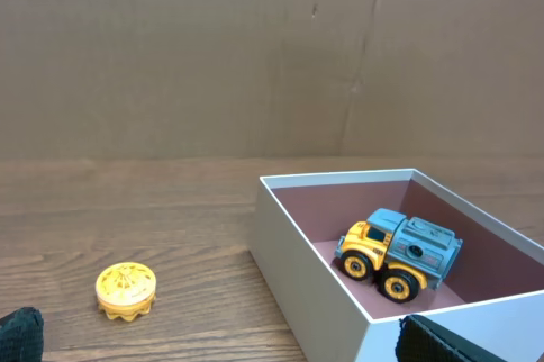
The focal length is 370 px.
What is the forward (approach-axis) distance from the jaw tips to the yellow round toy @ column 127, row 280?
approximately 7.2 inches

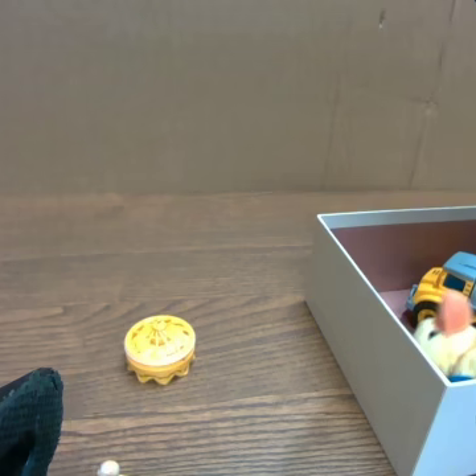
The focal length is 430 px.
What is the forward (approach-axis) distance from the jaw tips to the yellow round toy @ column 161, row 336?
approximately 7.2 inches

